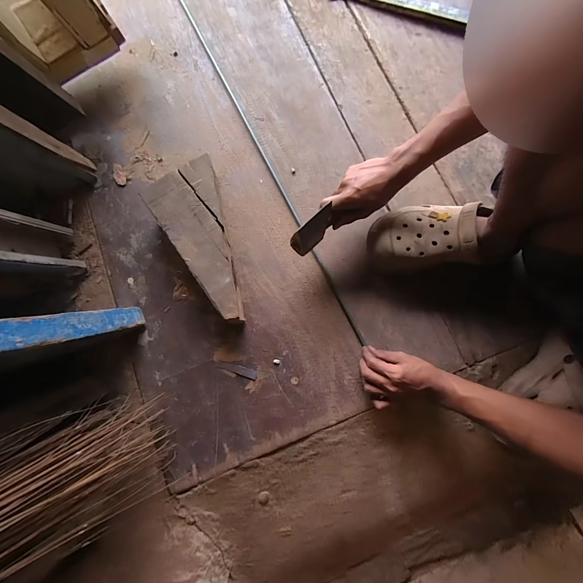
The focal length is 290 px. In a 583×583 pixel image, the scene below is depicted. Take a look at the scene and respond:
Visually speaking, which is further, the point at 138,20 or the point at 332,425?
the point at 138,20

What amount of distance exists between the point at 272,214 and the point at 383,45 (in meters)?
0.467

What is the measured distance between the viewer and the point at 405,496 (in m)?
0.536

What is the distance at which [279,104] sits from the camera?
24.18 inches

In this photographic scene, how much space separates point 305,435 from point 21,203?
2.146ft

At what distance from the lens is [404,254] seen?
468 mm

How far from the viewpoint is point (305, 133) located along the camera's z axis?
597 mm

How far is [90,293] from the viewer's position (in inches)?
20.99

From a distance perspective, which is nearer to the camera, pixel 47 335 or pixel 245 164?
pixel 47 335

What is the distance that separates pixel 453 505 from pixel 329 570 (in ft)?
0.885

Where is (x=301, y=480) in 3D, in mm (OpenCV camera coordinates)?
(17, 327, 500)

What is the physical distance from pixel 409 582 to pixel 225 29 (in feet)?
4.102

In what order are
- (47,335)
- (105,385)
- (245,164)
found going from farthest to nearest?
1. (245,164)
2. (105,385)
3. (47,335)

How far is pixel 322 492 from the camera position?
20.07 inches

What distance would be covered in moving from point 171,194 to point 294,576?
733mm

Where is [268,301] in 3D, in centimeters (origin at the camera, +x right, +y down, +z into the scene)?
(-4.2, 1.9, 52.7)

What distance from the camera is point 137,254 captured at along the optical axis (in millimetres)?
547

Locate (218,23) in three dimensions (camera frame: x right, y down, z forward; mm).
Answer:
(-166, -615, 661)

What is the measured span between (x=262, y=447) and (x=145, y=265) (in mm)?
386

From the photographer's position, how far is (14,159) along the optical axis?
42.9 centimetres

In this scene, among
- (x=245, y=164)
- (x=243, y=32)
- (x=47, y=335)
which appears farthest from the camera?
(x=243, y=32)

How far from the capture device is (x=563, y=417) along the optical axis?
1.116 feet
